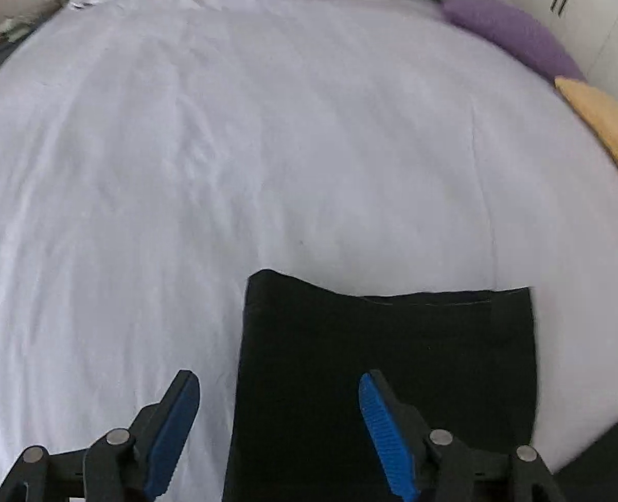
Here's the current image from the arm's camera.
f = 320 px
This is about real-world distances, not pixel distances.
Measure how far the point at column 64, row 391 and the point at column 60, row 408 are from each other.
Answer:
0.01 m.
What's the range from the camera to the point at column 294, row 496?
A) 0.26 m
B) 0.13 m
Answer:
B
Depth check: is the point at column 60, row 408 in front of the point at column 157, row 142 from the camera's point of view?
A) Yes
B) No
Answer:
A
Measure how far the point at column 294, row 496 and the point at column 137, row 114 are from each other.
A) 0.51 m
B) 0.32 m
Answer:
B
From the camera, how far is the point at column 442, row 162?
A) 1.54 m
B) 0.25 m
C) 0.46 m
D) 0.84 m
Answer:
B
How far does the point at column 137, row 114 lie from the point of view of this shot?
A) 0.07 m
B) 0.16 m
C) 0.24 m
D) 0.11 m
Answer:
C
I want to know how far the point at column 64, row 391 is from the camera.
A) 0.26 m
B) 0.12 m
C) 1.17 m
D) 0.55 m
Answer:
B
